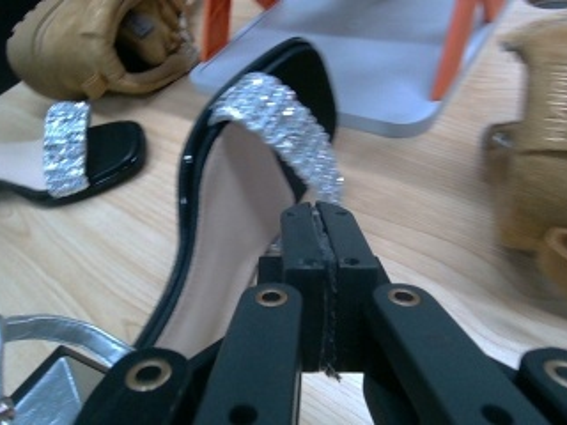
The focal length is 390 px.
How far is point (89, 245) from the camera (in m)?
0.28
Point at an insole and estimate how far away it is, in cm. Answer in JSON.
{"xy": [247, 195], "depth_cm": 20.5}
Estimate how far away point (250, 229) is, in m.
0.21
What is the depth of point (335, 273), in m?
0.08
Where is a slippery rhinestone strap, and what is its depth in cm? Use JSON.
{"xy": [259, 103], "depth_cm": 17.0}
